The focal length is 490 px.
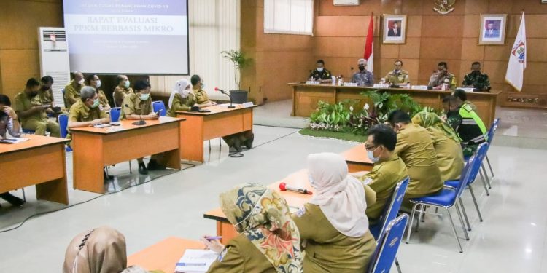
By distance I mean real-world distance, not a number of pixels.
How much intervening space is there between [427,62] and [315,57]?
3122mm

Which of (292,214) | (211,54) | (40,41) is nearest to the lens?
(292,214)

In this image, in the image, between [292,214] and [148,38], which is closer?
[292,214]

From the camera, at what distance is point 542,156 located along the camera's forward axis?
7.53 m

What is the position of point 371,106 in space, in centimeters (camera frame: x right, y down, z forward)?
(185, -56, 918)

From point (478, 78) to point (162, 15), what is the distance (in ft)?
20.8

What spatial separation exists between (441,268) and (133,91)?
16.4 ft

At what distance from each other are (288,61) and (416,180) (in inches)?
362

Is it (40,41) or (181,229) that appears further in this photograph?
(40,41)

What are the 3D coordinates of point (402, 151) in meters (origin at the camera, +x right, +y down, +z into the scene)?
(1.05, 0.12, 3.95)

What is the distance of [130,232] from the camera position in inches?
167

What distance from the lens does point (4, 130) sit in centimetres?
470

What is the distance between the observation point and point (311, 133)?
884 cm

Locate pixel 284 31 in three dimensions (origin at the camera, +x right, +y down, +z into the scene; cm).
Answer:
(29, -269, 1246)

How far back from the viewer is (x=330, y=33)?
13578 mm

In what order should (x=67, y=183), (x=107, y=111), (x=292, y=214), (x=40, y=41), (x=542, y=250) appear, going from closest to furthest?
(x=292, y=214)
(x=542, y=250)
(x=67, y=183)
(x=107, y=111)
(x=40, y=41)

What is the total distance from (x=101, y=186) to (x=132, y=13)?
16.6 ft

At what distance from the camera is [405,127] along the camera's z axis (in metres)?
4.03

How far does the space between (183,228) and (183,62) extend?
5.96 m

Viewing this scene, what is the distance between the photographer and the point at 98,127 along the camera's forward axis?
5.35 m

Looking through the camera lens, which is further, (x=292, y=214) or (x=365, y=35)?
(x=365, y=35)

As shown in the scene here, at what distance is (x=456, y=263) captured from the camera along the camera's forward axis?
12.4 feet

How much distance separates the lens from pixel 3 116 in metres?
4.64
